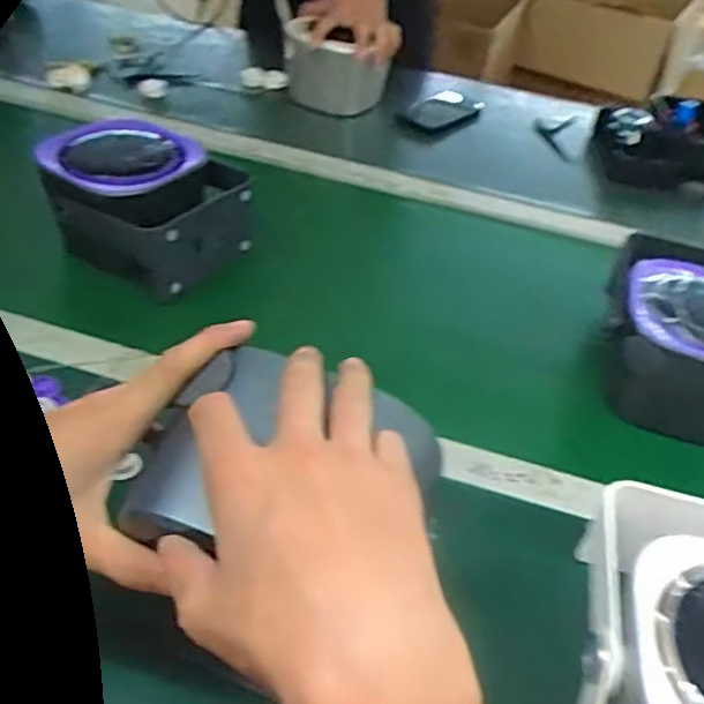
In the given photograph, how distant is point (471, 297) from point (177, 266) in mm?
327

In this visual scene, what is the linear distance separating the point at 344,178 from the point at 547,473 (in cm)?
51.9

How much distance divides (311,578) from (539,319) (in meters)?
0.586

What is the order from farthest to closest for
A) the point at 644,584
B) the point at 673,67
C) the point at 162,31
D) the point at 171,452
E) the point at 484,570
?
the point at 673,67
the point at 162,31
the point at 484,570
the point at 644,584
the point at 171,452

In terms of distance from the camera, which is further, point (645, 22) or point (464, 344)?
point (645, 22)

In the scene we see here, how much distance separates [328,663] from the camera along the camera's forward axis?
0.643 ft

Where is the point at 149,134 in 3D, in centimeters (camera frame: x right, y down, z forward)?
(-21.3, -22.9, 74.4)

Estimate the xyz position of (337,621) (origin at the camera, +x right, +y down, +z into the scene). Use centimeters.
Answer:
(-0.4, 7.7, 20.3)

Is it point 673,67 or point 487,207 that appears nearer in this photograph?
point 487,207

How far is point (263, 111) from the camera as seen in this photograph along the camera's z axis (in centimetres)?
105.9

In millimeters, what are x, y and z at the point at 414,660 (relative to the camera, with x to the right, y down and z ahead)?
(18, 87, 199)

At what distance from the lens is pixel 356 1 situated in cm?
102.3

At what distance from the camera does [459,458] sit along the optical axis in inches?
22.05

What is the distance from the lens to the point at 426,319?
798 mm

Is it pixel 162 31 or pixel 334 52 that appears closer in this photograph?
pixel 334 52

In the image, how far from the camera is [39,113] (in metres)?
0.954

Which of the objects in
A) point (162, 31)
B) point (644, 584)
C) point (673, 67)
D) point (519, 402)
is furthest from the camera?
point (673, 67)

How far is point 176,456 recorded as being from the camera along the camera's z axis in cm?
32.7

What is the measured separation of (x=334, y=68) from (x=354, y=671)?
3.199 feet

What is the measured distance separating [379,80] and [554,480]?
705 mm

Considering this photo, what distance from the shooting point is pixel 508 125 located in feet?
3.568

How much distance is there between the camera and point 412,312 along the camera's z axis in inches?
31.72

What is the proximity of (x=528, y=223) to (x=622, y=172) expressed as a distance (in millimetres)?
215
